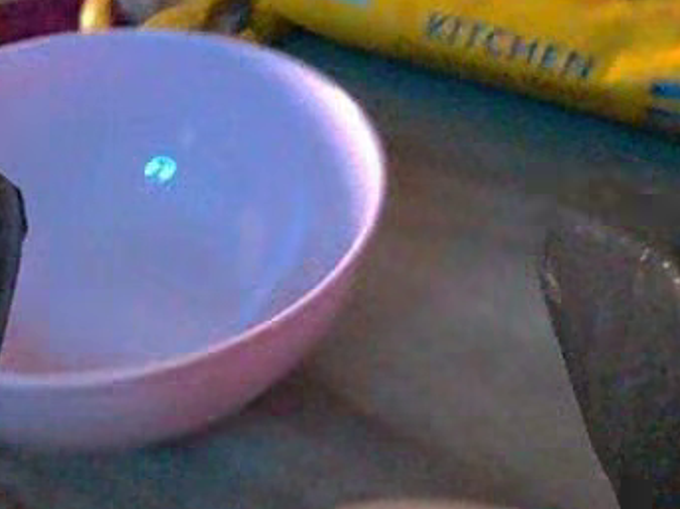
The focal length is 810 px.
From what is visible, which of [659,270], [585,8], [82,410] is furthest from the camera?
[585,8]

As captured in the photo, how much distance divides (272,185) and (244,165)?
1.2cm

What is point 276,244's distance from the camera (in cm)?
22.9

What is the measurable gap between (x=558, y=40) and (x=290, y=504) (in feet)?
0.603

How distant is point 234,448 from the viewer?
203 millimetres

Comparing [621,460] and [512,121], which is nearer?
[621,460]

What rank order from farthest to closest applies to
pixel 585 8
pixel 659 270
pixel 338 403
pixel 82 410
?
pixel 585 8 → pixel 338 403 → pixel 82 410 → pixel 659 270

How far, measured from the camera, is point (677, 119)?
274mm

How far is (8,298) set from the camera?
0.090 m

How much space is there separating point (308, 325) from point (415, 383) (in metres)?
0.061

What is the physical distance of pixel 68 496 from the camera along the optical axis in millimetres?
189

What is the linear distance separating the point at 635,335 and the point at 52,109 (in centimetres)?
20.2

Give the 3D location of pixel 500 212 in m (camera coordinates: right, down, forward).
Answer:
(0.053, -0.015, 0.279)

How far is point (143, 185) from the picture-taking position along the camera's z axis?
0.812 feet

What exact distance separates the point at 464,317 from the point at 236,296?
2.62 inches

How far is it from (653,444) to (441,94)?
26.6 cm

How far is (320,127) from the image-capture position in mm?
220

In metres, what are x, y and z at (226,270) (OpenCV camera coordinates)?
(-0.034, 0.004, 0.237)

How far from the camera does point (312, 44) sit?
0.352 meters

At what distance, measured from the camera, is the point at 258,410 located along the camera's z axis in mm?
212

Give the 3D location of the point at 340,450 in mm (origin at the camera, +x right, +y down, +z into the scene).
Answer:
(-1, 48, 204)

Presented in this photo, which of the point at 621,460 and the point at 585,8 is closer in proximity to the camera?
the point at 621,460

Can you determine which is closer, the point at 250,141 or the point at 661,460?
the point at 661,460
